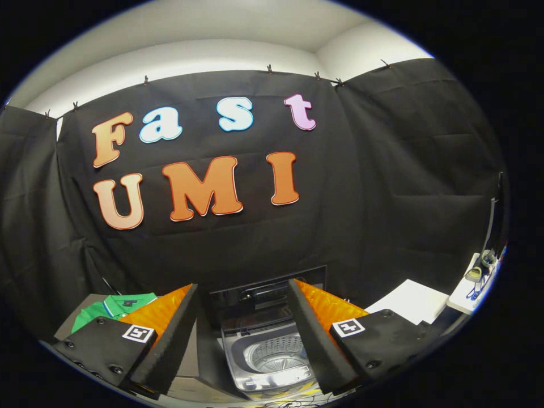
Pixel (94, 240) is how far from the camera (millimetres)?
Close to 737 mm.
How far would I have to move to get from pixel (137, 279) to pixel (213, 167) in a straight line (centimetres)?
Looks like 92.4 cm.
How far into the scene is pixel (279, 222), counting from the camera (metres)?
It's about 1.073 m away.
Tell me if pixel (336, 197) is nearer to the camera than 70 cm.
No.
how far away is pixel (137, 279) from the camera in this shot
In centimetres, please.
Somewhere near 83.9 cm.
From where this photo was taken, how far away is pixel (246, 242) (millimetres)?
Pixel (246, 242) sits about 1019 mm away.
